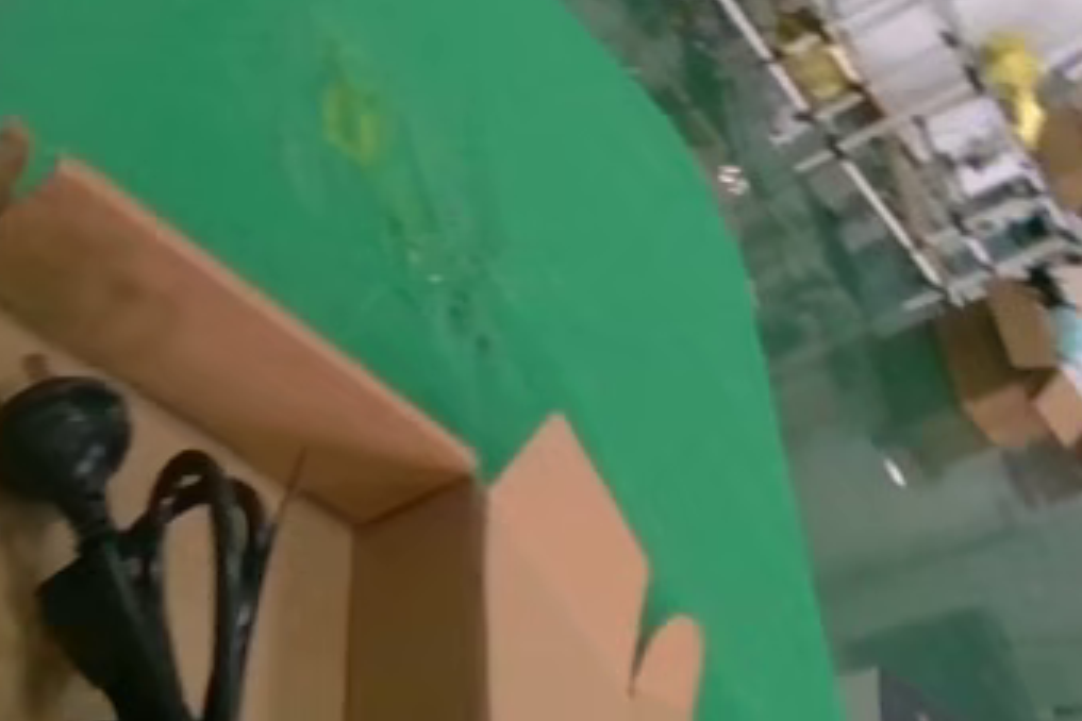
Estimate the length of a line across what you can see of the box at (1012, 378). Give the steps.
Real size: about 59.6 cm
Endpoints: (977, 304), (1042, 439)
Size in pixels = sqrt((1042 - 977)^2 + (439 - 304)^2) = 150 px
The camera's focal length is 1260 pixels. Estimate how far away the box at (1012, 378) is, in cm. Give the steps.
Depth = focal length * real size / size in pixels = 1260 * 59.6 / 150 = 500.6 cm
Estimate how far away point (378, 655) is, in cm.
39.3
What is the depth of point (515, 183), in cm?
66.3
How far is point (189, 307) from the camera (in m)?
0.345
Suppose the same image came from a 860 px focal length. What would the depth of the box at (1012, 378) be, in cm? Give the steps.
Depth = focal length * real size / size in pixels = 860 * 59.6 / 150 = 341.7 cm
